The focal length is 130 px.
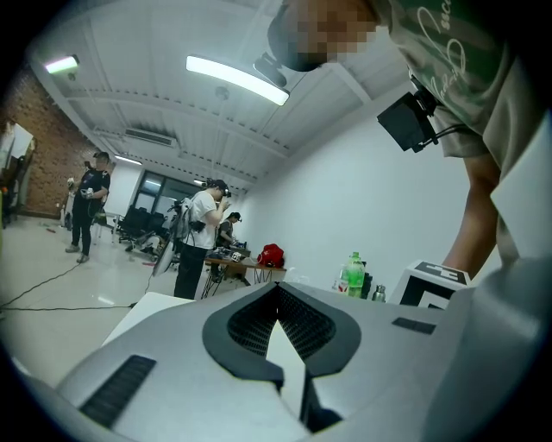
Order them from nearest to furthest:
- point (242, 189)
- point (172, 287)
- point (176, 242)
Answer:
point (176, 242) → point (172, 287) → point (242, 189)

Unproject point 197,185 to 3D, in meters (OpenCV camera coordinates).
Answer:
(-2.744, -1.230, 4.010)

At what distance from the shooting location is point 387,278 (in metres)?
0.673

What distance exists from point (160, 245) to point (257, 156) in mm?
3233

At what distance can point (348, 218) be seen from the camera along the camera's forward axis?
1072 mm

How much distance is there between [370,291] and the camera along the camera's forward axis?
742 mm

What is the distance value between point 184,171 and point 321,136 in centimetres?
431.2

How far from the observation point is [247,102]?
1.529 metres

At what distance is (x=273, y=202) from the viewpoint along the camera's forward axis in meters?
2.520

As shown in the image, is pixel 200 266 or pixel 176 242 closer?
pixel 176 242

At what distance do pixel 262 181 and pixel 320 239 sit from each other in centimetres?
268.4

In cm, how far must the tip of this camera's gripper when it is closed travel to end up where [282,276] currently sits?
172.1

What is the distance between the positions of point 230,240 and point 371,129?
114.05 inches

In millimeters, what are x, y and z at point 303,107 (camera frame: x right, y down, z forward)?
(377, -1616, 1492)

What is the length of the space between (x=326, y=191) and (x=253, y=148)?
6.695 ft

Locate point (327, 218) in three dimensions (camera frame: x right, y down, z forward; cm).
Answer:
(52.3, -2.0, 129.4)

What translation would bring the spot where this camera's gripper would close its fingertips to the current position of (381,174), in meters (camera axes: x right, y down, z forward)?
(0.851, -0.430, 0.755)

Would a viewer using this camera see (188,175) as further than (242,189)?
No

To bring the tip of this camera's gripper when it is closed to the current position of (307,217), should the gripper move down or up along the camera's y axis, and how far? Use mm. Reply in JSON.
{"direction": "up", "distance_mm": 87}

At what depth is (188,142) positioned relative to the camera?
8.274ft

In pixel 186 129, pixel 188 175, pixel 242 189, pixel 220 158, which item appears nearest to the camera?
pixel 186 129

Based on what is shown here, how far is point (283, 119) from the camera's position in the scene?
177.3 cm

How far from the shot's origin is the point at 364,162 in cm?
102.9

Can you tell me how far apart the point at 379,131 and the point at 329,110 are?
90.9 cm

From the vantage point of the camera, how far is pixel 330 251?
115.1 centimetres

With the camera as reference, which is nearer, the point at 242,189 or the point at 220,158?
the point at 220,158

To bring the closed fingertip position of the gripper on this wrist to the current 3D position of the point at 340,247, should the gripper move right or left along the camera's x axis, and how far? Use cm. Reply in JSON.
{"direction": "right", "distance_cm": 55.7}
